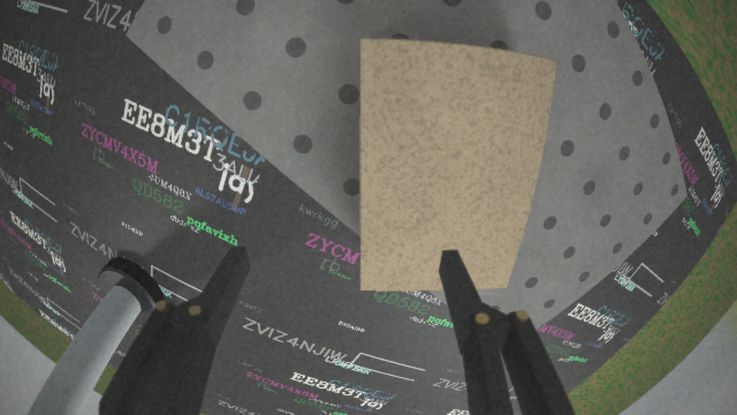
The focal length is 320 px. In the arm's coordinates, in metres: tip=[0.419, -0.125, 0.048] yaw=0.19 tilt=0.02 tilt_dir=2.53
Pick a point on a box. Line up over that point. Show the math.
Box: pixel (447, 158)
Where the gripper would land: (354, 173)
Gap right in the picture: about 0.053 m
Gap up in the picture: about 0.032 m
Picture right, in the arm's axes = (cos(yaw), sin(yaw)) = (cos(0.19), sin(0.19)) = (0.982, 0.189)
Picture up, in the arm's axes = (-sin(yaw), cos(yaw)) = (-0.189, 0.982)
Move = gap right * picture right + gap up * picture up = 0.053 * (0.982, 0.189) + 0.032 * (-0.189, 0.982) = (0.046, 0.041) m
Goal = tip + move = (0.419, -0.125) + (0.046, 0.041) = (0.465, -0.084) m
Distance to move = sqrt(0.046^2 + 0.041^2) = 0.062 m
Lined up before the move (within 0.02 m)? 0.062 >= 0.02, so no
